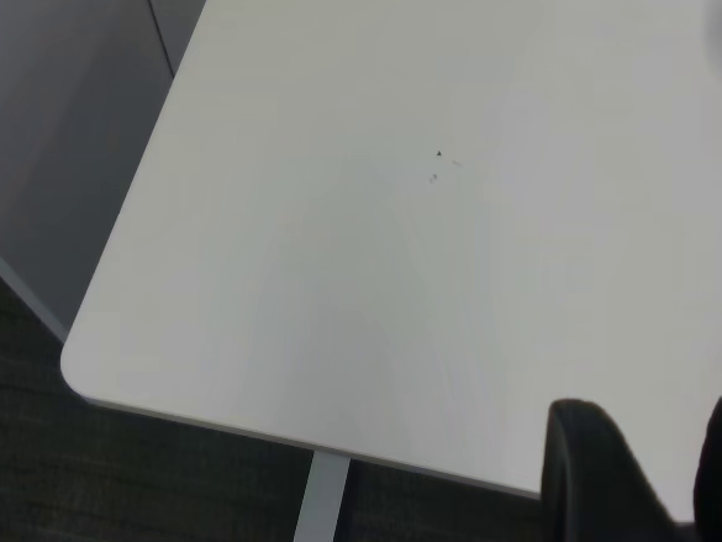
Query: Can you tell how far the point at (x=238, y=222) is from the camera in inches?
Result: From the lens, the point at (x=238, y=222) is about 21.7 in away.
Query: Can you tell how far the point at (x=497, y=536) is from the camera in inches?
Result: From the lens, the point at (x=497, y=536) is about 53.3 in away.
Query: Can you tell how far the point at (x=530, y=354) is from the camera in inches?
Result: From the lens, the point at (x=530, y=354) is about 19.7 in away.
